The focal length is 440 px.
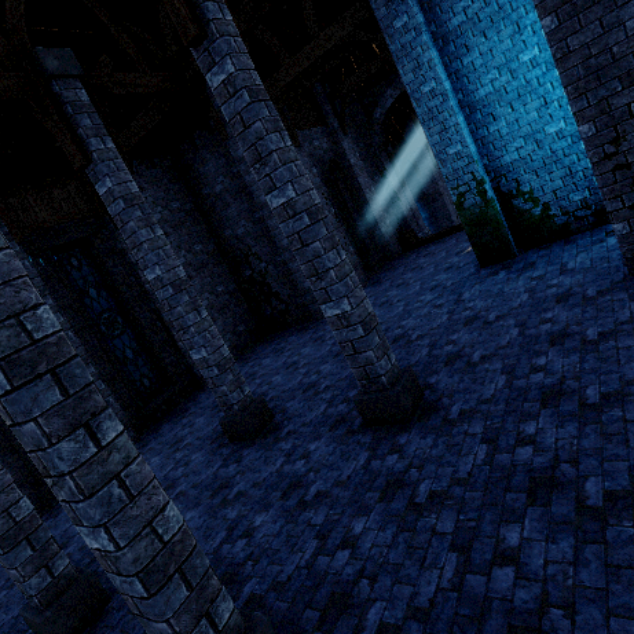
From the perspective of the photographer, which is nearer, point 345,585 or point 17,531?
point 345,585

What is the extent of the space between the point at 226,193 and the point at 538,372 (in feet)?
36.9

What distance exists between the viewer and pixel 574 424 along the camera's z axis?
477cm

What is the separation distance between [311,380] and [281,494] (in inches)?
149

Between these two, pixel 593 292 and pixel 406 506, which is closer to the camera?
pixel 406 506

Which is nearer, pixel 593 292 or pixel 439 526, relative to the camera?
pixel 439 526

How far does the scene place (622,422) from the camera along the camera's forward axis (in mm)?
4516

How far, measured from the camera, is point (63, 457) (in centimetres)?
258

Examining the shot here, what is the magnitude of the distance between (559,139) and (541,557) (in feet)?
30.1

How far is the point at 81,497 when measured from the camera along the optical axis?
2623mm

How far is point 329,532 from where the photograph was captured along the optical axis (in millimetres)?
4737

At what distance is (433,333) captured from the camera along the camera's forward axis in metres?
8.85

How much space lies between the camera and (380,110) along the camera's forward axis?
63.9 ft

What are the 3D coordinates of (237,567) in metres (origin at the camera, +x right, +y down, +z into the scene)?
(-0.92, 2.83, 4.82)

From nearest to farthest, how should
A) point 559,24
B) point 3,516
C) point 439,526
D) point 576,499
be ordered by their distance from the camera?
point 576,499
point 439,526
point 3,516
point 559,24

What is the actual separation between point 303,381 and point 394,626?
249 inches

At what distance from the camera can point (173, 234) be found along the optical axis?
13840mm

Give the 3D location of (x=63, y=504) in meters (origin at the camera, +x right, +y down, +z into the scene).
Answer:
(-1.73, 1.27, 2.79)

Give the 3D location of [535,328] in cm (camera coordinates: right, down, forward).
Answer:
(330, 18, 717)

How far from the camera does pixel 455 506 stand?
4.36 metres

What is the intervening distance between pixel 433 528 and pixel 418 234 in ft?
60.2

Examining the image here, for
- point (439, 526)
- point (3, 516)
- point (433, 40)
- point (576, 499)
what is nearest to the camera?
point (576, 499)

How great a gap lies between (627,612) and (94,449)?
3.53m
